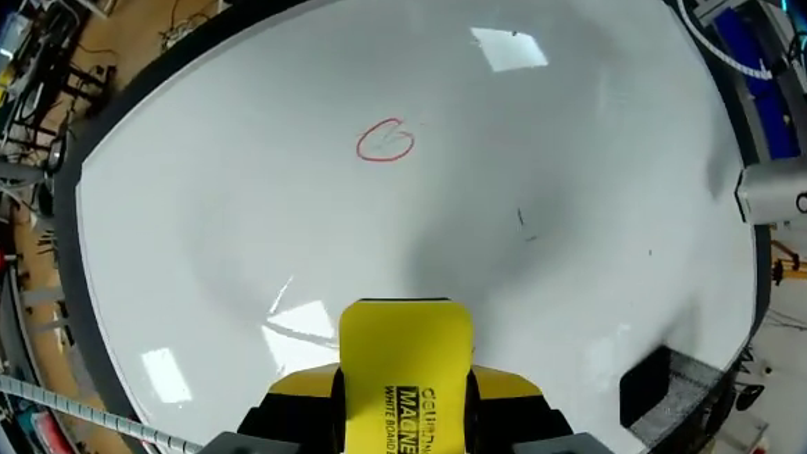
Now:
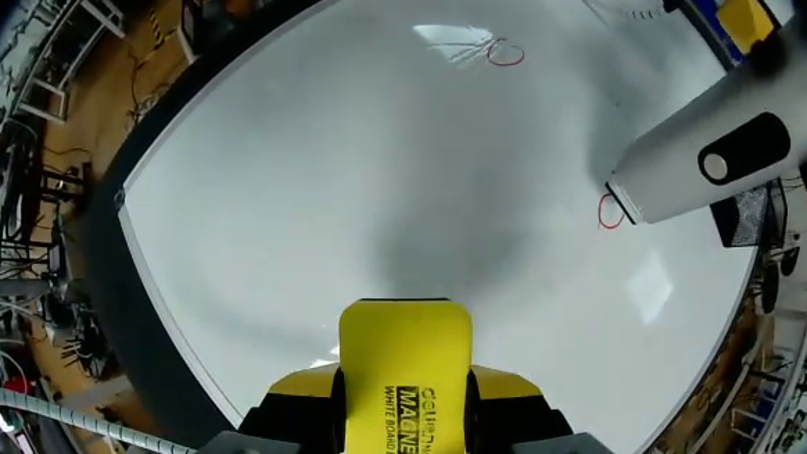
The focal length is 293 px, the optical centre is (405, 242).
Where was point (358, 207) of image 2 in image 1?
[193, 274]
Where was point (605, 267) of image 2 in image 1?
hidden
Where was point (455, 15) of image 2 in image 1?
[354, 76]
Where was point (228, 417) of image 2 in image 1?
[116, 371]
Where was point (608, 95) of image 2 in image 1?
[519, 225]
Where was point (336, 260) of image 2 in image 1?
[176, 306]
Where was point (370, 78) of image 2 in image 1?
[234, 149]
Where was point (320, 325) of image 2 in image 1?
[165, 344]
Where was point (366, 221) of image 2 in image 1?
[196, 287]
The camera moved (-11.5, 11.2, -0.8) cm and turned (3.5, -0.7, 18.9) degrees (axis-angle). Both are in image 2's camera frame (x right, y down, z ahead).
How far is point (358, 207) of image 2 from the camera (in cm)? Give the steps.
In image 1: (193, 274)
Lens distortion: too large to triangulate
Estimated depth ≈ 19.4 cm
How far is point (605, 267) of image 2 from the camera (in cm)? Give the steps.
In image 1: hidden, so can't triangulate
Estimated depth ≈ 19.1 cm
